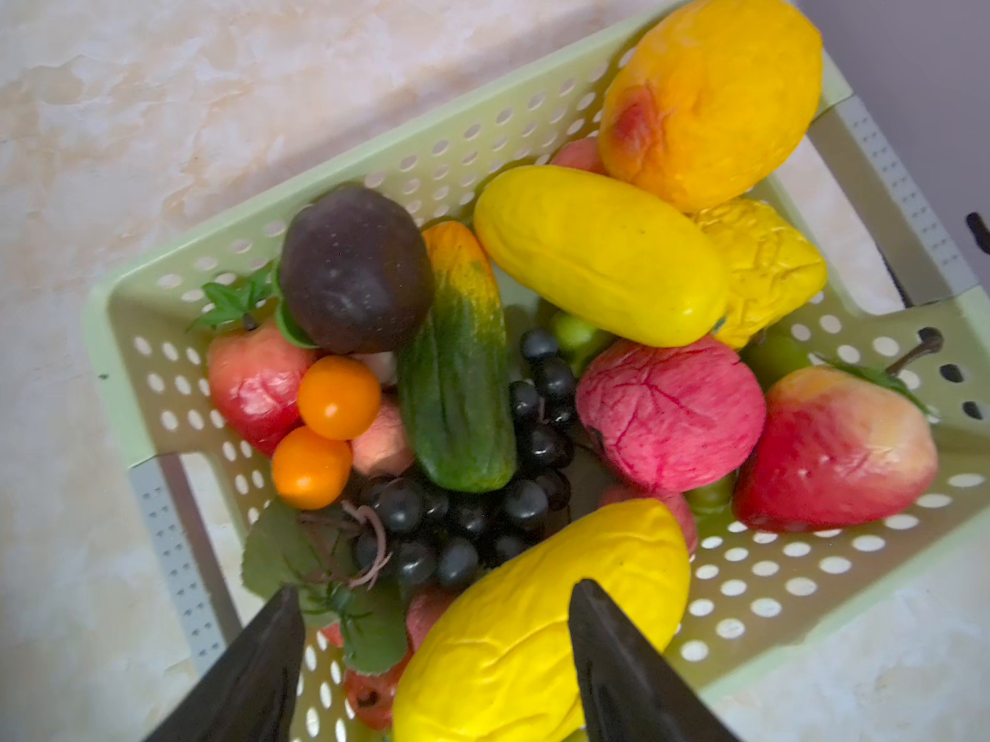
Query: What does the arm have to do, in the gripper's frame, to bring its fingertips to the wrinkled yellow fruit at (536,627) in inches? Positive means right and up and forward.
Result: [1.3, -1.8, 1.0]
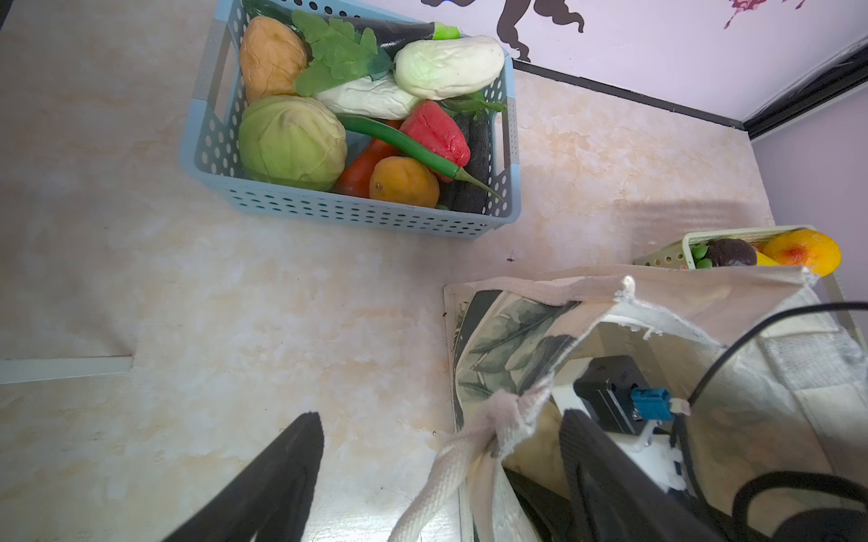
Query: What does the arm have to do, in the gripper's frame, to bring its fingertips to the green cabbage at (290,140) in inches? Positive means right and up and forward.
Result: [-4.8, 2.2, 8.3]
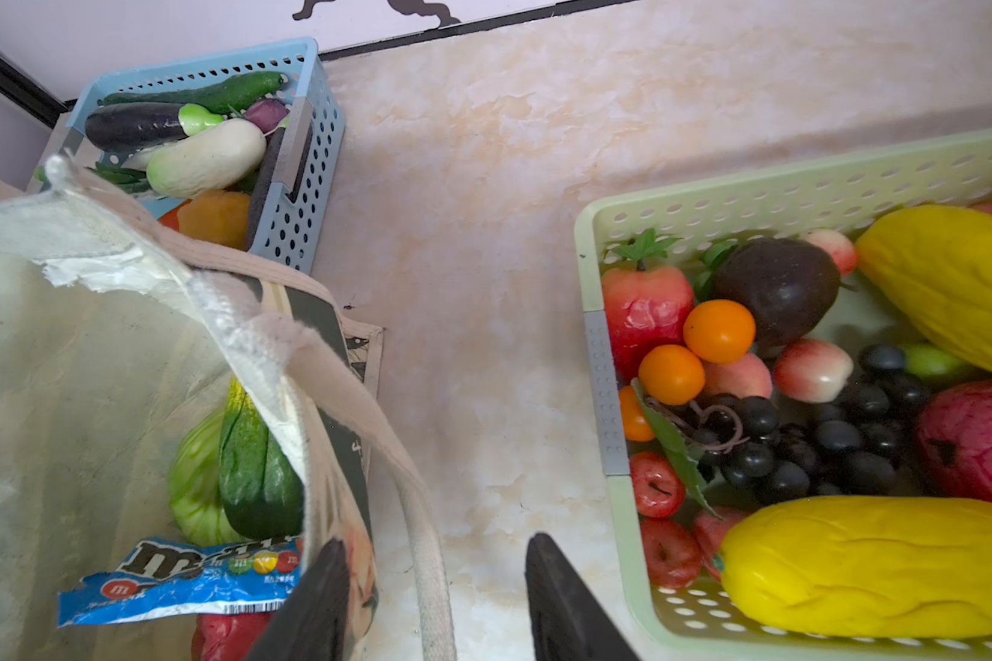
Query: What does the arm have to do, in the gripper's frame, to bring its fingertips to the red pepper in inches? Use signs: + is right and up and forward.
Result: [-4.2, -5.4, 2.2]
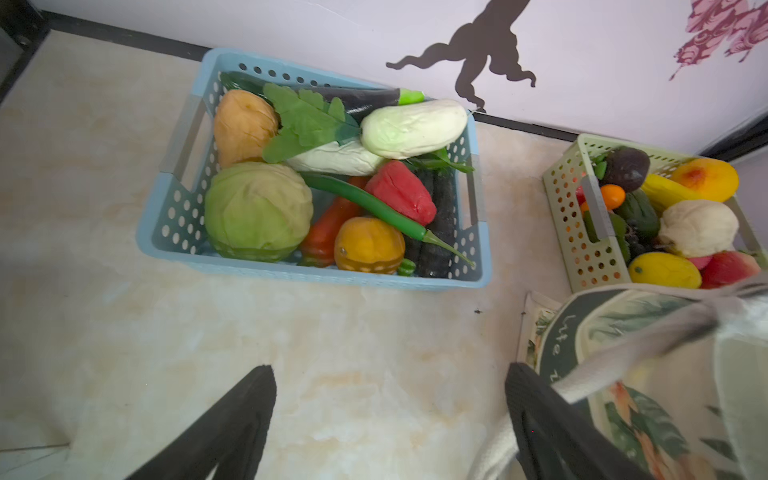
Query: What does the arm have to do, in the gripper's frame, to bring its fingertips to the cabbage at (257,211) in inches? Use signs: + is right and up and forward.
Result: [-4.2, 0.0, 5.6]
